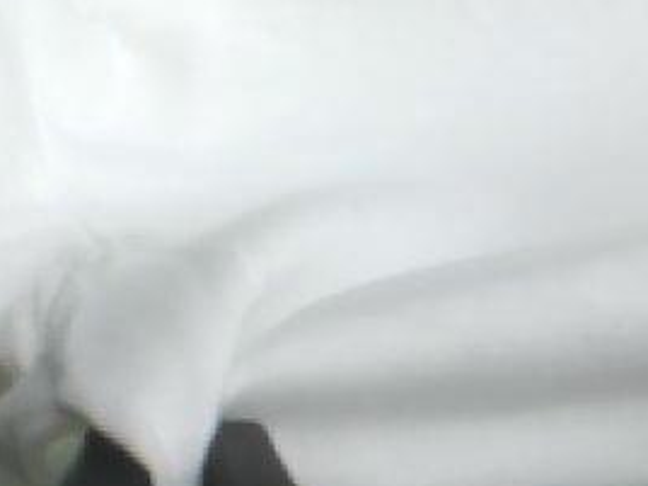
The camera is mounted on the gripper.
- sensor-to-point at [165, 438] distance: 11.0 centimetres.
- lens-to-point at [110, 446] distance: 10.7 centimetres.
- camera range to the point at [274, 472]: 10.4 centimetres.
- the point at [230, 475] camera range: 10.2 centimetres.
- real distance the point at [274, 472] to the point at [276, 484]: 0.3 centimetres.
